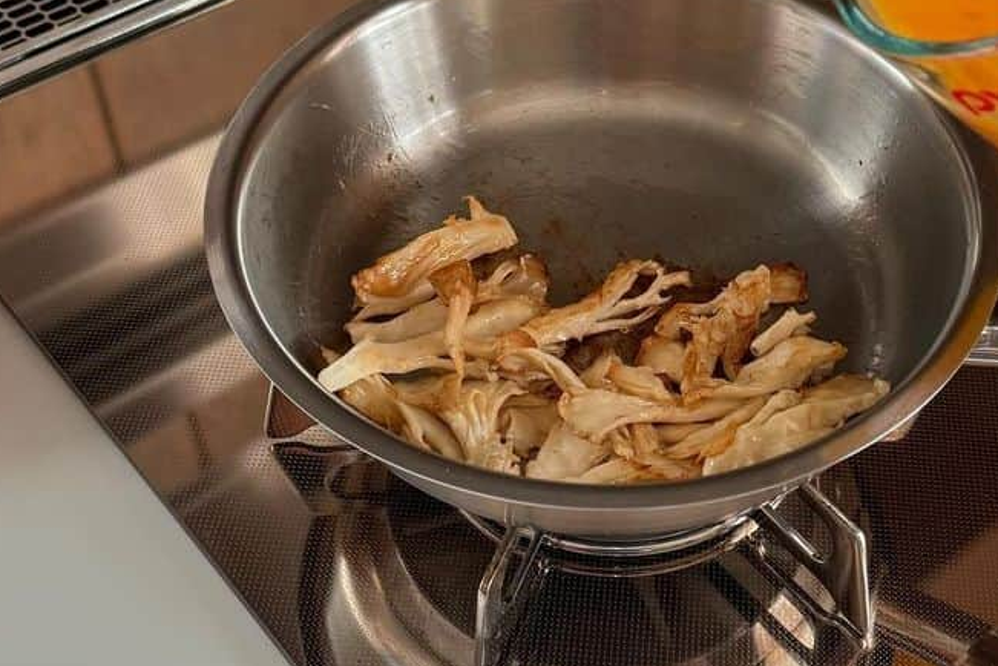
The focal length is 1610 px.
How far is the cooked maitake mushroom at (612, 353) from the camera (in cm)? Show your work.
Endpoints: (352, 288), (882, 396)
Physical span: about 20.7 cm
Span in pixels = sqrt((882 - 352)^2 + (396 - 288)^2) = 541 px
Depth = focal length * physical span / span in pixels = 1610 * 20.7 / 541 = 61.6 cm
